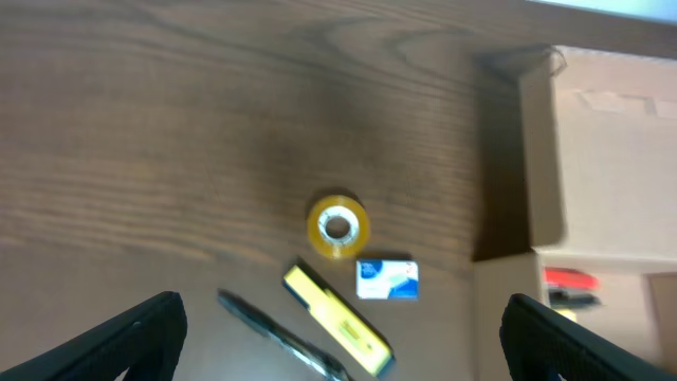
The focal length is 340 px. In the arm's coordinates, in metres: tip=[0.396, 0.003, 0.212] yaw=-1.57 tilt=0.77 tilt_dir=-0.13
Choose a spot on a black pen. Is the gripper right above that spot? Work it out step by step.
Black pen: at (311, 355)
Going straight down, the gripper lands at: (308, 302)
Error right in the image: about 0.004 m
Error up in the image: about -0.042 m
Image right, in the arm's axes = (cos(yaw), sin(yaw)) = (cos(-1.57), sin(-1.57)) = (0.001, -1.000)
Image up, in the arm's axes = (-sin(yaw), cos(yaw)) = (1.000, 0.001)
Move = error right * image right + error up * image up = 0.004 * (0.001, -1.000) + (-0.042) * (1.000, 0.001) = (-0.042, -0.004) m
Goal = tip + move = (0.396, 0.003) + (-0.042, -0.004) = (0.354, -0.001) m
Distance to move = sqrt((-0.042)^2 + (-0.004)^2) = 0.042 m
Lined up (within 0.02 m)? 0.042 >= 0.02, so no
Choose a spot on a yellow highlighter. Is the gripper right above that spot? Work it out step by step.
Yellow highlighter: at (355, 337)
Going straight down, the gripper lands at: (308, 302)
Error right in the image: about 0.041 m
Error up in the image: about -0.027 m
Image right, in the arm's axes = (cos(yaw), sin(yaw)) = (cos(-1.57), sin(-1.57)) = (0.001, -1.000)
Image up, in the arm's axes = (-sin(yaw), cos(yaw)) = (1.000, 0.001)
Move = error right * image right + error up * image up = 0.041 * (0.001, -1.000) + (-0.027) * (1.000, 0.001) = (-0.027, -0.041) m
Goal = tip + move = (0.396, 0.003) + (-0.027, -0.041) = (0.369, -0.038) m
Distance to move = sqrt((-0.027)^2 + (-0.041)^2) = 0.049 m
Lined up (within 0.02 m)? 0.049 >= 0.02, so no
